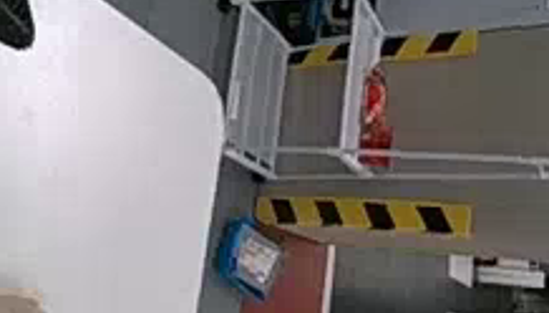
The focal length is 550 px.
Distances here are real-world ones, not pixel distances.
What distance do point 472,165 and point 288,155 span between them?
2.158 ft

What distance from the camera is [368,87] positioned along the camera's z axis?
1.79 m

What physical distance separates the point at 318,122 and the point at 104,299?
1.79 meters

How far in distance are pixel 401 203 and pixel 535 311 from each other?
13.29 meters

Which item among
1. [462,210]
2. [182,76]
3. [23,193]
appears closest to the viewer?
[23,193]

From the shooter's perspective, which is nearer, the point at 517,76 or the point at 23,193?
the point at 23,193

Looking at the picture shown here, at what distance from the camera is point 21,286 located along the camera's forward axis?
288 millimetres

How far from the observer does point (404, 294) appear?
173.40 inches

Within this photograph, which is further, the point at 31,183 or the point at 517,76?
the point at 517,76

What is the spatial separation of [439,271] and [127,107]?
5.78 m

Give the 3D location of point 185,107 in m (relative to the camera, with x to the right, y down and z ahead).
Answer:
(-0.067, -0.036, 0.409)

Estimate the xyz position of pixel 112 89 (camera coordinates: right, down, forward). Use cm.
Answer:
(-10.4, -4.3, 34.8)

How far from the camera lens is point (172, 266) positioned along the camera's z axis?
15.53 inches

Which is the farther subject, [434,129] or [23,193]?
[434,129]

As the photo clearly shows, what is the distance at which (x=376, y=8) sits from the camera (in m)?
2.08

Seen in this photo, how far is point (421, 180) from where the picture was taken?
184.6cm

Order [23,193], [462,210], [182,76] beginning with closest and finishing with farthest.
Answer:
1. [23,193]
2. [182,76]
3. [462,210]

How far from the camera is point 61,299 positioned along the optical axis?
311 mm

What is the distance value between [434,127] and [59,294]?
5.694 feet

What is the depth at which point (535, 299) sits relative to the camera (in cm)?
1327.6

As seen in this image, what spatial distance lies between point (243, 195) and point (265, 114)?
323mm

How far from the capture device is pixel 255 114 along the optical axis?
6.781ft

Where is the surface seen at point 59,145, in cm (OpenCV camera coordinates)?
(-12.6, -0.7, 31.2)
